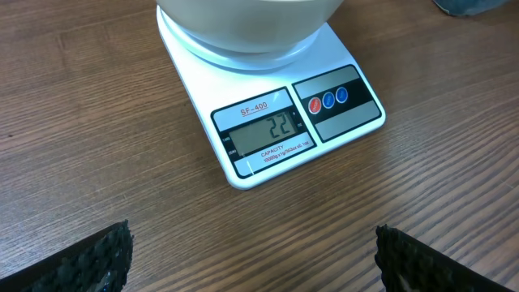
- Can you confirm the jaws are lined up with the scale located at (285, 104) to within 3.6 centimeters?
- yes
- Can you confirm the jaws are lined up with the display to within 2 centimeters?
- yes
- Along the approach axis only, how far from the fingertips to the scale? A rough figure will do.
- approximately 14 centimeters
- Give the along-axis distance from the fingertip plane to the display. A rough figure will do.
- approximately 12 centimeters
